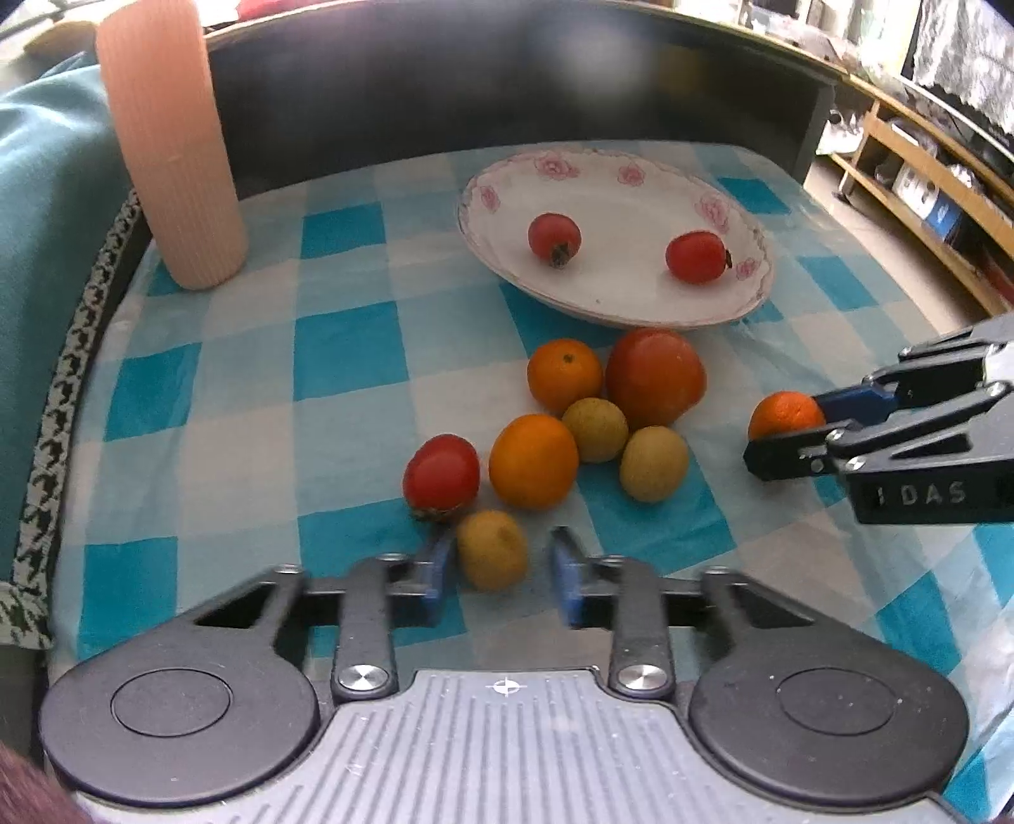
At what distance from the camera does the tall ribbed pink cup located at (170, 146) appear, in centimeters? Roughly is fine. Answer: 16 centimeters.
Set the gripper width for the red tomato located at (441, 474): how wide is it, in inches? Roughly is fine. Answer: I'd say 1 inch.
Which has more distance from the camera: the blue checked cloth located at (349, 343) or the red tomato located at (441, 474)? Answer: Probably the blue checked cloth.
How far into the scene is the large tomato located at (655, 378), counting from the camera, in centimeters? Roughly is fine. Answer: Depth: 18 centimeters.
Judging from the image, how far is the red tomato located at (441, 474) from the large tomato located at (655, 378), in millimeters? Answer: ~90 millimeters
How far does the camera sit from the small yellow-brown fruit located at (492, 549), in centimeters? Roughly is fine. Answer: Looks like 15 centimeters.
